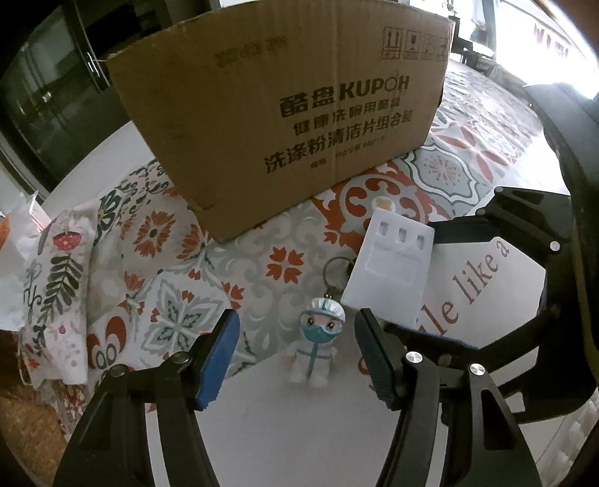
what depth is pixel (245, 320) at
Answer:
14.6 centimeters
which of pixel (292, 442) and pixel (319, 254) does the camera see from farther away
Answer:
pixel (319, 254)
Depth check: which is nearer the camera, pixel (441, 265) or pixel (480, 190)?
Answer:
pixel (441, 265)
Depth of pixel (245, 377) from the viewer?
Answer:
12.9 centimeters
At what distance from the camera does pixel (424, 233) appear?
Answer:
14.1 centimeters
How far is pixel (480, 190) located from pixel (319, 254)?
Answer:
18.6 centimeters
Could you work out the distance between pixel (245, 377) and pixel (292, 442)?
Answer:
5.3 centimeters
